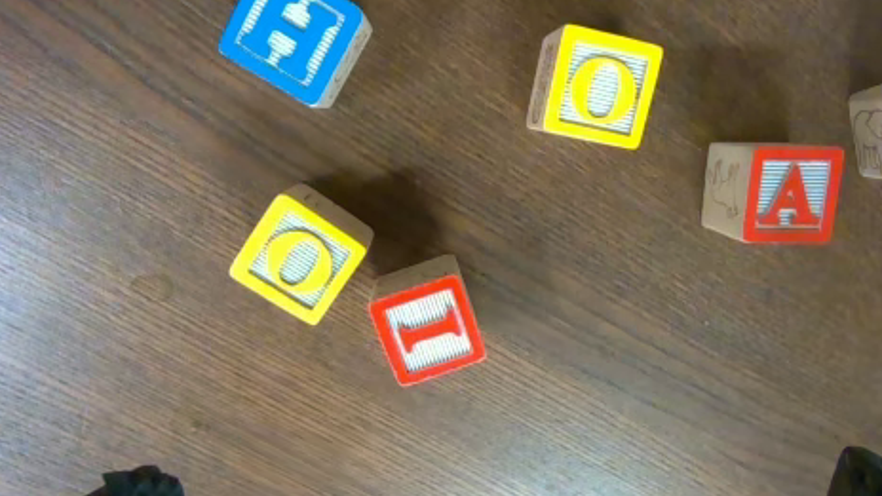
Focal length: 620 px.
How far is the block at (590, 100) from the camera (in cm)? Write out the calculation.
Actual size ~ 3.0 cm
Endpoints: (582, 139), (606, 33)
Size in the image = sqrt((606 - 582)**2 + (139 - 33)**2) = 109 px
Distance = focal length * actual size / size in the image = 620 * 3.0 / 109 = 17.1 cm
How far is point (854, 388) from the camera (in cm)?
24.6
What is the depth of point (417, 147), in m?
0.207
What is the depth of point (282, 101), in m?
0.199
